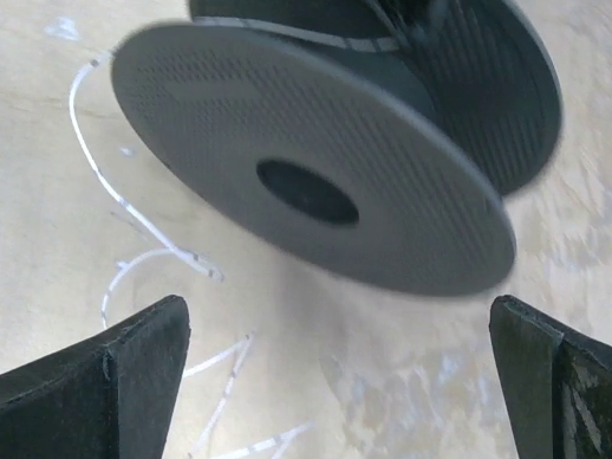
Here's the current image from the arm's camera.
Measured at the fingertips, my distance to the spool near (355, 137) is 5.7 cm.
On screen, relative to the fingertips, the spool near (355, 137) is higher.
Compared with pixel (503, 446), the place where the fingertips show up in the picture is higher.
